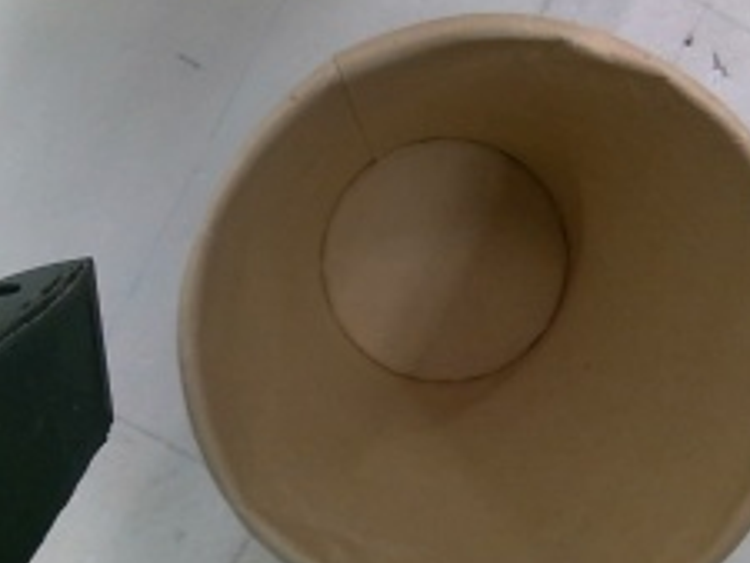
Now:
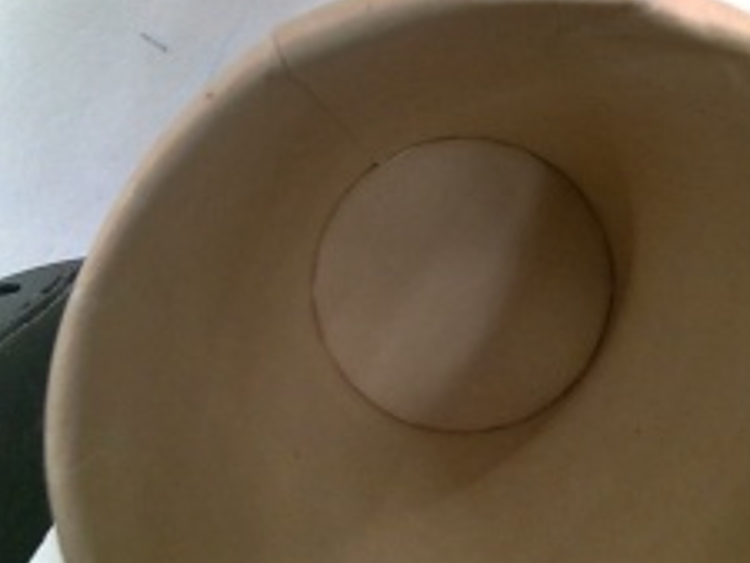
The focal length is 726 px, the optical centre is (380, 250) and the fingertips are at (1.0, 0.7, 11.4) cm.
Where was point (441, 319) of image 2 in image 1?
[428, 287]
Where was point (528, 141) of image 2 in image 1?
[495, 140]
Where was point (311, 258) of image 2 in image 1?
[321, 238]
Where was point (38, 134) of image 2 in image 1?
[87, 138]
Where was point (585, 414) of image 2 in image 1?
[546, 360]
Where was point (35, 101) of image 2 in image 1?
[85, 110]
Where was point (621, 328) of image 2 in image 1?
[573, 292]
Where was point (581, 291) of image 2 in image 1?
[543, 263]
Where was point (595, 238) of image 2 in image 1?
[552, 219]
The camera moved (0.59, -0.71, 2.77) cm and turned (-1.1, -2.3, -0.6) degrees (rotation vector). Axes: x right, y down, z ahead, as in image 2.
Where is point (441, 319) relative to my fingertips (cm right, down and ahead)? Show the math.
Match in image 1: (428, 287)
Lens distortion: small
With the camera's turn undone = (428, 287) rotated by (1.1, 2.3, 0.6) degrees = (457, 274)
Disparity in y = 274 - 319 = -45 px
Pixels from centre = 274 - 250 = 24 px
Depth = (focal length * move down - pixels from centre * move ahead) / disparity = (726 * (-0.71) - 24 * 2.77) / (-45) = (-515.46 - 66.48) / (-45) = -581.94 / (-45) = 12.9 cm
Right of the camera = (x - centre x) * depth / focal length = (441 - 380) * 12.9 / 726 = 1.1 cm
Down from the camera = (y - centre y) * depth / focal length = (319 - 250) * 12.9 / 726 = 1.2 cm
From the fingertips = (right, down, depth) - fingertips = (1.1, 1.2, 12.9) - (1.0, 0.7, 11.4) = (0.1, 0.5, 1.5) cm
Between the fingers? maybe
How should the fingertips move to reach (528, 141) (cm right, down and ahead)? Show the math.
Match in image 1: (495, 140)
Lens distortion: small
With the camera's turn undone = (495, 140) rotated by (1.1, 2.3, 0.6) degrees = (527, 126)
Disparity in y = 126 - 141 = -15 px
Pixels from centre = 126 - 250 = -124 px
Depth = (focal length * move down - pixels from centre * move ahead) / disparity = (726 * (-0.71) - (-124) * 2.77) / (-15) = (-515.46 - (-343.48)) / (-15) = -171.98 / (-15) = 11.5 cm
Right of the camera = (x - centre x) * depth / focal length = (528 - 380) * 11.5 / 726 = 2.3 cm
Down from the camera = (y - centre y) * depth / focal length = (141 - 250) * 11.5 / 726 = -1.7 cm
From the fingertips = (right, down, depth) - fingertips = (2.3, -1.7, 11.5) - (1.0, 0.7, 11.4) = (1.3, -2.4, 0.1) cm
Between the fingers? no
